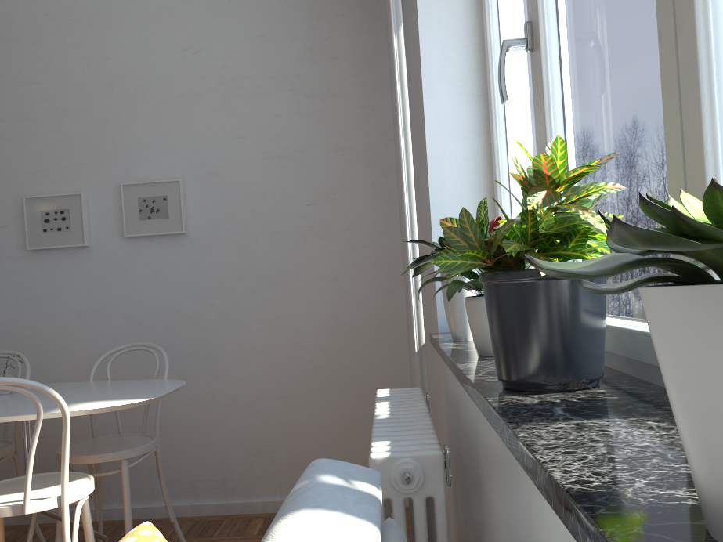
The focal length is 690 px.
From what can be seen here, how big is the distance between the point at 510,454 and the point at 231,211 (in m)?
2.73

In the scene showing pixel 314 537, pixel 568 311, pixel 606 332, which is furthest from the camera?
pixel 606 332

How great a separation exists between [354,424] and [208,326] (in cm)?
89

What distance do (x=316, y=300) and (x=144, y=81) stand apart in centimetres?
143

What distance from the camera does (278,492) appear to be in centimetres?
349

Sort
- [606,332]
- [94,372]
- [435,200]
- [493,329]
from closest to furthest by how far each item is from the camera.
[493,329], [606,332], [435,200], [94,372]

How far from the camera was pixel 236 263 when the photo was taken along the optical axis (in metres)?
3.53

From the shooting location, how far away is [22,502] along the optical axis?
6.94 ft

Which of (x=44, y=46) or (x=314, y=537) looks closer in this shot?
(x=314, y=537)

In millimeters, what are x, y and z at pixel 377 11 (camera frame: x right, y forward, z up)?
(78, 3527, 1306)

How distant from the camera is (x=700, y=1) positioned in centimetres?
82

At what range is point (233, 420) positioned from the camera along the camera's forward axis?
11.5ft

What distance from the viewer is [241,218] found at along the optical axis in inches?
139

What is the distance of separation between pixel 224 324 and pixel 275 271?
0.38m

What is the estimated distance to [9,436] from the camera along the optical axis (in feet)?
11.7

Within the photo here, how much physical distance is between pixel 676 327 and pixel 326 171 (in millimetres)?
3165

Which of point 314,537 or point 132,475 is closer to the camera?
point 314,537

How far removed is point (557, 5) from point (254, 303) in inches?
90.8

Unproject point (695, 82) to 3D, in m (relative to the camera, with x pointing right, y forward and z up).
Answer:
(0.39, 0.83, 0.22)

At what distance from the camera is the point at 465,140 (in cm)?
240

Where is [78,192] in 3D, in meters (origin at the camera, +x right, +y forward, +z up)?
(-1.46, 3.57, 0.41)

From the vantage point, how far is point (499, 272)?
1.04m

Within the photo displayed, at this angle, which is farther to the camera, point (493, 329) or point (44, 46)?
point (44, 46)
